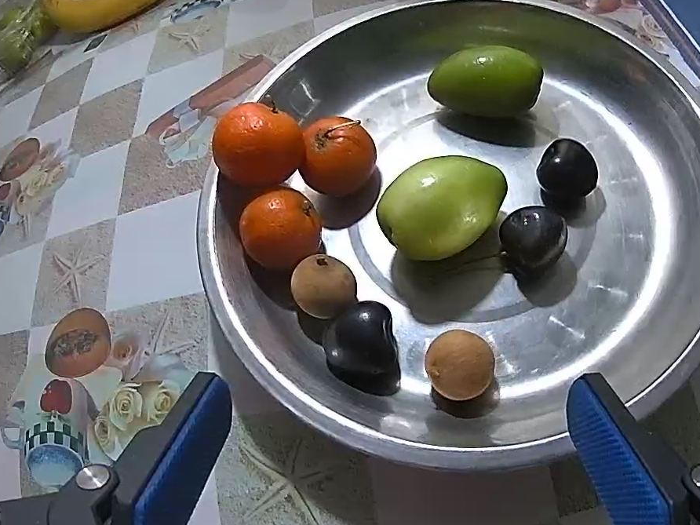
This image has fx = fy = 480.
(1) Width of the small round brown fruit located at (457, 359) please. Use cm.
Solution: Probably around 2.4 centimetres.
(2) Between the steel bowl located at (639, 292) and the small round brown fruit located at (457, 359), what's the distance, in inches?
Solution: Somewhere around 3.3 inches.
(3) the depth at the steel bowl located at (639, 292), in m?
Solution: Approximately 0.181 metres.
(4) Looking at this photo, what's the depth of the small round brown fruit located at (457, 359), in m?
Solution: 0.163 metres or so.
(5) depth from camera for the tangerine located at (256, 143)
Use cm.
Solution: Its depth is about 18.7 centimetres.
